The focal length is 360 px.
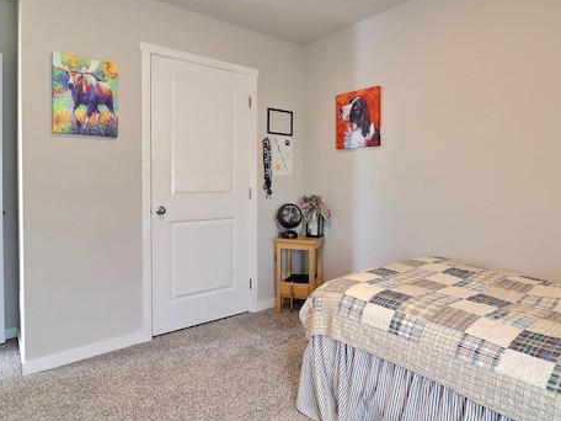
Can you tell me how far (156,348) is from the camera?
8.41 ft

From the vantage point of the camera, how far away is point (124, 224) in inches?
102

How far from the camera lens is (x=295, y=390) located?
6.54 feet

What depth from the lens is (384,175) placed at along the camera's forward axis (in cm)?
272

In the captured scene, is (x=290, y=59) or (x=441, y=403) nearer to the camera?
(x=441, y=403)

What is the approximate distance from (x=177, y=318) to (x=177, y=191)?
97 cm

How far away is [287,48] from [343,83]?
695 mm

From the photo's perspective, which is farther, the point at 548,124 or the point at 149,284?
the point at 149,284

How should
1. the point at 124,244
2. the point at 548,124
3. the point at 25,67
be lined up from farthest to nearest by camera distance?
the point at 124,244, the point at 25,67, the point at 548,124

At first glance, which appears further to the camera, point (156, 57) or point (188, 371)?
point (156, 57)

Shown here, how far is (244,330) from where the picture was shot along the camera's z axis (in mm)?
2828

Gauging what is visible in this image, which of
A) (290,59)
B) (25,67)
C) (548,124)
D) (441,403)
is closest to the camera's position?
(441,403)

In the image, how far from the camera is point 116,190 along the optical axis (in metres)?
2.54

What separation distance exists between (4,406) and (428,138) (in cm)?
287

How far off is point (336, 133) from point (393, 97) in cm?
61

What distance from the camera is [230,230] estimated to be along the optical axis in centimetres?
311

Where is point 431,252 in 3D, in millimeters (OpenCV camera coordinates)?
(1053, 293, 2450)

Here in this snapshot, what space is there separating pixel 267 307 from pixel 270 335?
616mm

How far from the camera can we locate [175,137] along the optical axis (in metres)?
2.77

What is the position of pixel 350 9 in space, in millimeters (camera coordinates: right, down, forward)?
(524, -1512, 2613)

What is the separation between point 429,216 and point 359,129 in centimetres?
90

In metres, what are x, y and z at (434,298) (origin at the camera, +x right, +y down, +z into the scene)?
(0.67, 0.38, 1.52)

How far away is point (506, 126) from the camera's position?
6.59 ft
